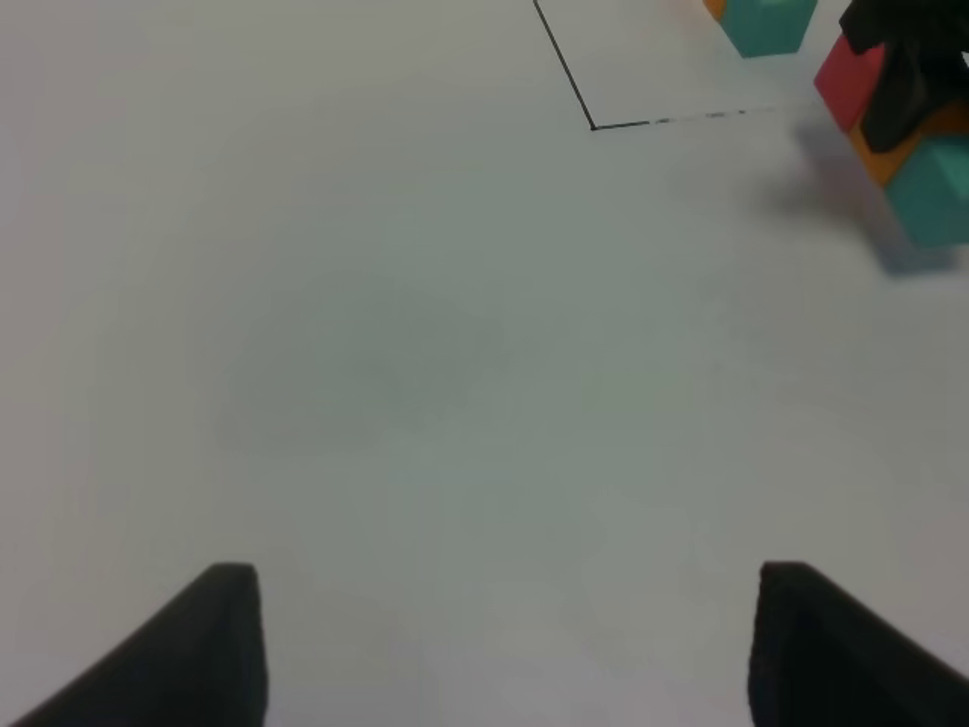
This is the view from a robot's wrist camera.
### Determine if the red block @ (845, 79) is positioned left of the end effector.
no

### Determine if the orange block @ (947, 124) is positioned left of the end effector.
no

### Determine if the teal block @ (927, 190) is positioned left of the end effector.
no

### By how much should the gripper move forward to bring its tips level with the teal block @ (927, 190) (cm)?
about 32.6 cm

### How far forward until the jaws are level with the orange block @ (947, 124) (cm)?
about 33.4 cm

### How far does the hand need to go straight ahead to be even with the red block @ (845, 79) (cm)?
about 38.8 cm

